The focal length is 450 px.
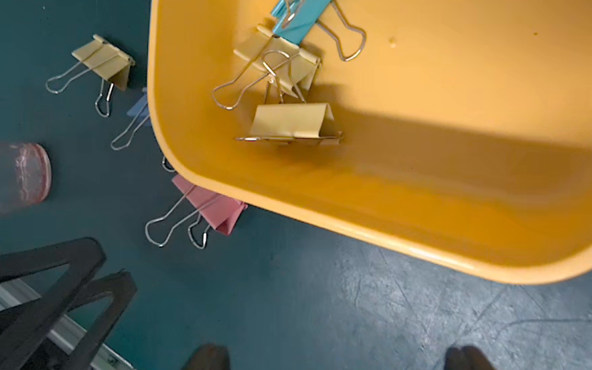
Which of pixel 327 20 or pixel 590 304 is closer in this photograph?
pixel 590 304

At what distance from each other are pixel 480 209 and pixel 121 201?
11.62 inches

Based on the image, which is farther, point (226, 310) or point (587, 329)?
point (226, 310)

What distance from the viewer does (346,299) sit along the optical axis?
279 mm

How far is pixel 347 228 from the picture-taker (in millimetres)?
193

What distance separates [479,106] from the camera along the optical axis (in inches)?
8.56

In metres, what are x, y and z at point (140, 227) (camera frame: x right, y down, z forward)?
(-0.124, 0.029, 0.382)

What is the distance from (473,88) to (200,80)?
0.155 metres

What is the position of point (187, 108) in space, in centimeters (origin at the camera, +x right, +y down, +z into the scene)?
(-6.2, -4.3, 26.5)

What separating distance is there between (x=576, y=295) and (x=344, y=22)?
17.4 cm

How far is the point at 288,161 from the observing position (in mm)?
269

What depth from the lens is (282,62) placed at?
26.3cm

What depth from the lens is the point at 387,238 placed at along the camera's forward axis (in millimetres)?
184

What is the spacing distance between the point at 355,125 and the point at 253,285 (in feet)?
0.422

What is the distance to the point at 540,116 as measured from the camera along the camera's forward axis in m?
0.202

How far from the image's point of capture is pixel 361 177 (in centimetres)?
25.1

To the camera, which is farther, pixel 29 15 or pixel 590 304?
pixel 29 15

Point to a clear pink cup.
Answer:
(4,177)
